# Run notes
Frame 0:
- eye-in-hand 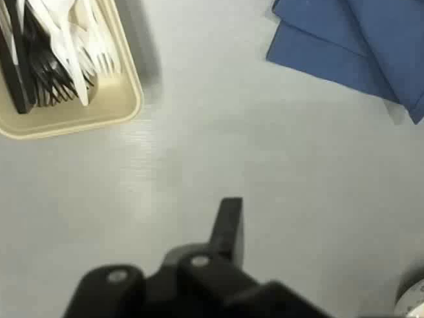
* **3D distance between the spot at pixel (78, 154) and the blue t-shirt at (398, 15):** 376 mm
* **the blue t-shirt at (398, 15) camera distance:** 441 mm
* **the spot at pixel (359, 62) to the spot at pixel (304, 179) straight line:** 155 mm
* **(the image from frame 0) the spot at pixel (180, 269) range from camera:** 115 mm
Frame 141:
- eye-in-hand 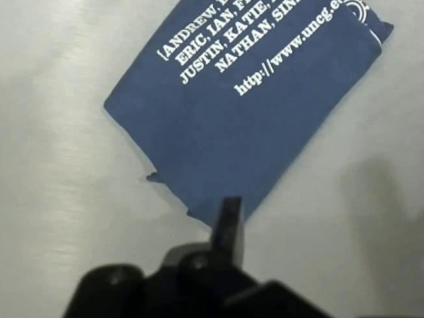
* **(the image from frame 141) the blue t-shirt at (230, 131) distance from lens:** 474 mm
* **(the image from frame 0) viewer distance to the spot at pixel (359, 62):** 483 mm
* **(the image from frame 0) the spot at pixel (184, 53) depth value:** 495 mm
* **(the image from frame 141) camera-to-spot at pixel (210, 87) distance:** 455 mm
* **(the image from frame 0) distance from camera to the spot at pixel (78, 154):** 562 mm
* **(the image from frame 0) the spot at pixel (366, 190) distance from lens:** 562 mm
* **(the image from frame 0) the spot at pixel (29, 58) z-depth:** 490 mm
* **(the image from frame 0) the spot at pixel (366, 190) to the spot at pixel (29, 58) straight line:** 396 mm
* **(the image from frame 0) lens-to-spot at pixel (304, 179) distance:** 560 mm
